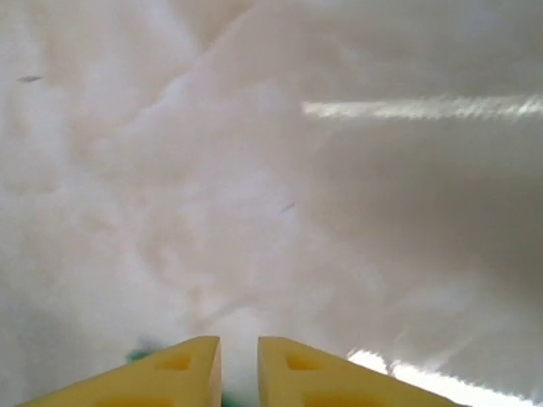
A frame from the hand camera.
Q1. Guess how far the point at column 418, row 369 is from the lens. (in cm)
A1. 11.9

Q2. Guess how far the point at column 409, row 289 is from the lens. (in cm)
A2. 11.5

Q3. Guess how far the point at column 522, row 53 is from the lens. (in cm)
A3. 8.9

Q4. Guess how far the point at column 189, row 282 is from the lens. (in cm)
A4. 16.5

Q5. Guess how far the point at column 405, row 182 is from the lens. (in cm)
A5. 10.9

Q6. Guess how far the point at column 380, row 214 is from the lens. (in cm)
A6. 11.5

